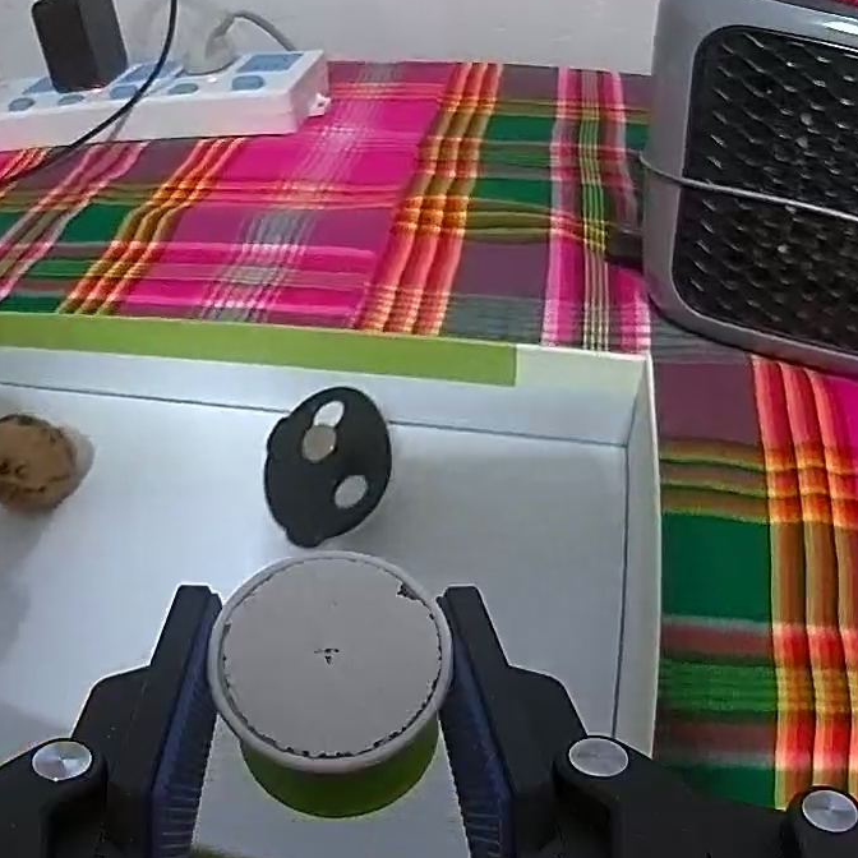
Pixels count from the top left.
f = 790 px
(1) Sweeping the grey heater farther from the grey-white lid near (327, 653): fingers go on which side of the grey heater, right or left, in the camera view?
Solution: left
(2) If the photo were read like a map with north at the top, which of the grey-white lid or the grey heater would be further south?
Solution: the grey-white lid
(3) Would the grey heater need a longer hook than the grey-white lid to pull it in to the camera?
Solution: yes
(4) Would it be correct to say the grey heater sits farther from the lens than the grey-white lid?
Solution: yes
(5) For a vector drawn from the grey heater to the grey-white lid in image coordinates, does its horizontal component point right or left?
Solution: left
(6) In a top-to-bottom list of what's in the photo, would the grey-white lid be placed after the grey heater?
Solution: yes
